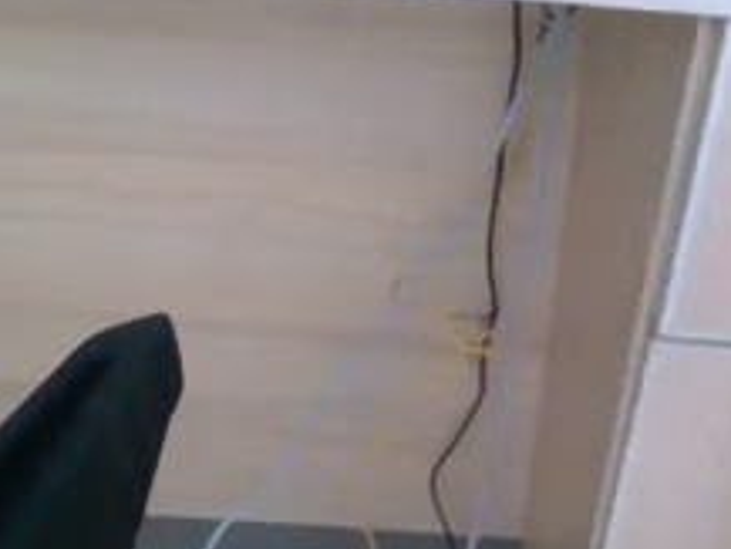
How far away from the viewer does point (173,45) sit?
95.0 centimetres

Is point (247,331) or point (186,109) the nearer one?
point (186,109)

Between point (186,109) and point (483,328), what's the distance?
33.5 centimetres

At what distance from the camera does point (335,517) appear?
131.8 centimetres

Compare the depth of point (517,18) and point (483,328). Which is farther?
point (483,328)

